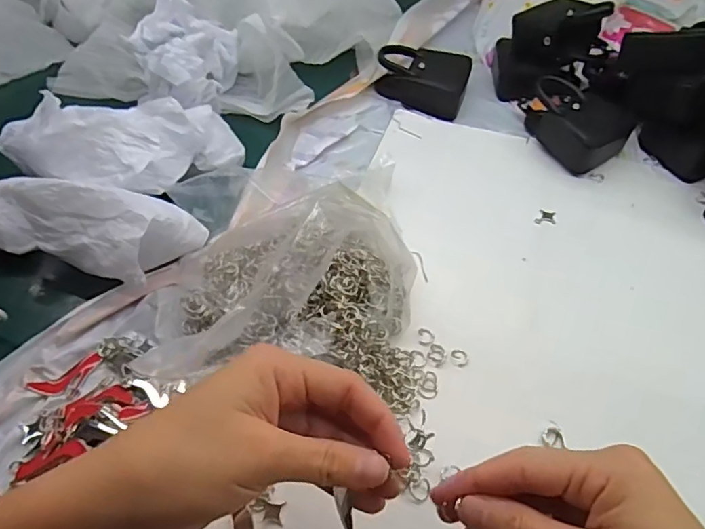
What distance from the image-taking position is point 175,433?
205 millimetres

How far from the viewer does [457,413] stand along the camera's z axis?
346 mm

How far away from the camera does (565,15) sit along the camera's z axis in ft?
1.72

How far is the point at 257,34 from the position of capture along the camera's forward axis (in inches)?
21.12

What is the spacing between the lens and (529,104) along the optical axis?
55.3 centimetres

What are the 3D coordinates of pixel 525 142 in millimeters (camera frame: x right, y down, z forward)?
(175, -123, 521)

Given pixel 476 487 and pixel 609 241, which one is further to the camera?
pixel 609 241

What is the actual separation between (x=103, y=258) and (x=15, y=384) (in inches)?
3.88

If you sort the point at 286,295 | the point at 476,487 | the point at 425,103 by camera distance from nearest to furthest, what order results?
1. the point at 476,487
2. the point at 286,295
3. the point at 425,103

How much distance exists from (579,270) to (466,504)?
0.26m

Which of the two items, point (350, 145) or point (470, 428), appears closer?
point (470, 428)

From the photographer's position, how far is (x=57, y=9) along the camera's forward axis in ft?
2.10

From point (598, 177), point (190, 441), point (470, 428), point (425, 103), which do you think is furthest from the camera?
point (425, 103)

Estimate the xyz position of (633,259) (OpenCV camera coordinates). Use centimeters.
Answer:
(23.7, -0.4, 43.1)

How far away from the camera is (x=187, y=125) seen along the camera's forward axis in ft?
1.50

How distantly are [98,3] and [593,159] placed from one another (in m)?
0.58

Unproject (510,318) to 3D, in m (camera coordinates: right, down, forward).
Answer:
(0.120, 0.041, 0.392)

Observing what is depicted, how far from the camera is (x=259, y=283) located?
0.37 meters

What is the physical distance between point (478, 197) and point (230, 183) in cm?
22.0

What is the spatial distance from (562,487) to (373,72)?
0.46 meters

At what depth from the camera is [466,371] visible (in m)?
0.36

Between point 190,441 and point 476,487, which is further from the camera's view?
point 476,487

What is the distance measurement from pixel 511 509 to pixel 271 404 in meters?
0.11
